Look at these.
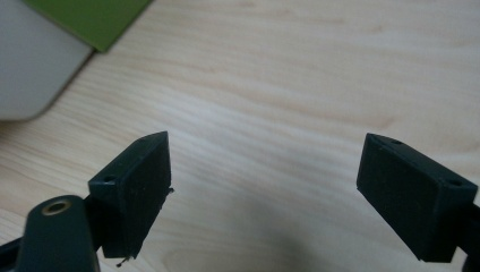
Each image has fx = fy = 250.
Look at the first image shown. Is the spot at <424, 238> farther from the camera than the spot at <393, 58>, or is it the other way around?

the spot at <393, 58>

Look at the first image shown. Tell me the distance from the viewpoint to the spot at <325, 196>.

139 mm

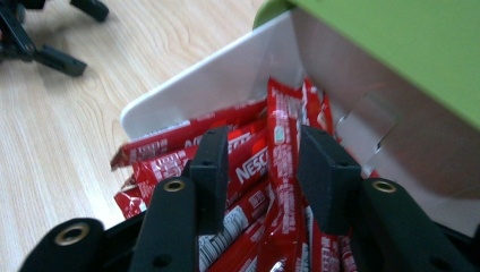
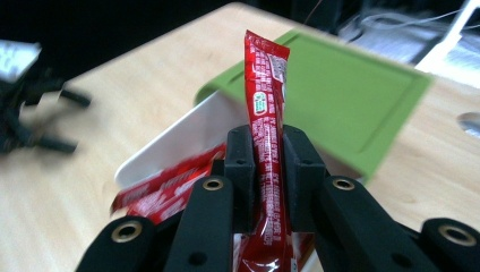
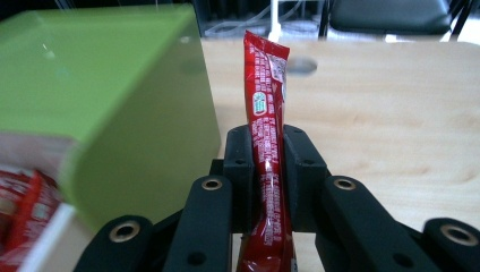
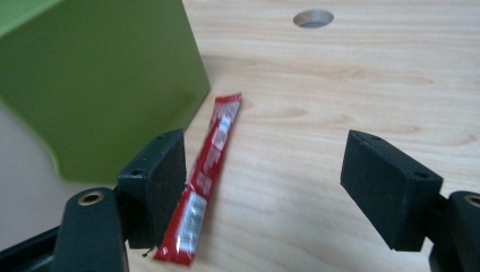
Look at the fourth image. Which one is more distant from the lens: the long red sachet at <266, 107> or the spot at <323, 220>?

the long red sachet at <266, 107>

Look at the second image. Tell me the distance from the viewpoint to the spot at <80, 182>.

213 mm

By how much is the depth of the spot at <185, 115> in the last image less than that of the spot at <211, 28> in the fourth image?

1919 mm

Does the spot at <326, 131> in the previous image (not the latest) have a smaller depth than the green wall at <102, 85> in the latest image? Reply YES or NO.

NO

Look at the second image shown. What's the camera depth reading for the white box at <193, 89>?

130 mm

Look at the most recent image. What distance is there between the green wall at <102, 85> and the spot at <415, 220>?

153 mm

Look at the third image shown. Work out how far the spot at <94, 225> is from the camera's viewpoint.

266 mm

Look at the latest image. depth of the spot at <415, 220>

70 mm

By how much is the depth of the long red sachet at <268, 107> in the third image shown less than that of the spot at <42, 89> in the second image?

172 mm

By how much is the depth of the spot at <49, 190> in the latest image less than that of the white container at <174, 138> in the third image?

79 mm

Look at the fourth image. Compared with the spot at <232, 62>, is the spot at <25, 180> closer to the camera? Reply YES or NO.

YES

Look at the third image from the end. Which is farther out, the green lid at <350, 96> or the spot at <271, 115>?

the green lid at <350, 96>

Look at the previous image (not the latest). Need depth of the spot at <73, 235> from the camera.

76 mm

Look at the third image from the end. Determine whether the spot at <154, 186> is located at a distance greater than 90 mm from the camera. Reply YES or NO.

YES

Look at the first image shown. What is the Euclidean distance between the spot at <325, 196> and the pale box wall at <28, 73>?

197 mm

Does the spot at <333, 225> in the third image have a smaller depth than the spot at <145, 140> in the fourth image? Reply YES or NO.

YES

